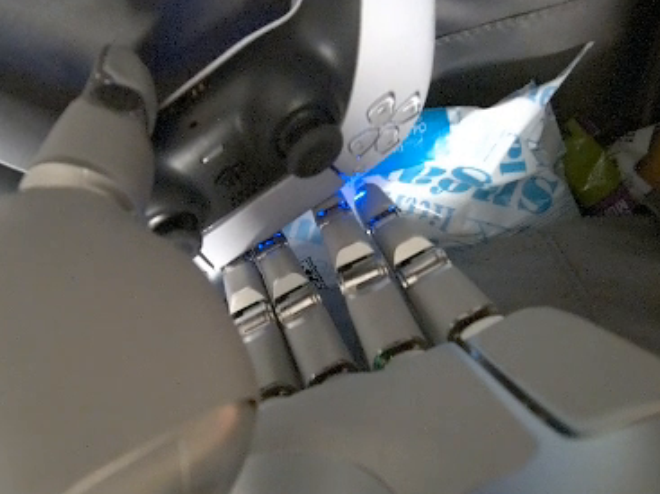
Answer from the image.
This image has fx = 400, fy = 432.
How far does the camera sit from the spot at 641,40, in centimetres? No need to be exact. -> 19cm.
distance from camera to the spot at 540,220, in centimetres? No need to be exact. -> 21cm.
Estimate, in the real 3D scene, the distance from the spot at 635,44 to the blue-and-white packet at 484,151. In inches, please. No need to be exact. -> 3in.
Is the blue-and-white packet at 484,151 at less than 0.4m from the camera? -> Yep.
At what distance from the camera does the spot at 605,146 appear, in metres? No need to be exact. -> 0.23m.
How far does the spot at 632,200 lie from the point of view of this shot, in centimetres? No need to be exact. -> 23cm.
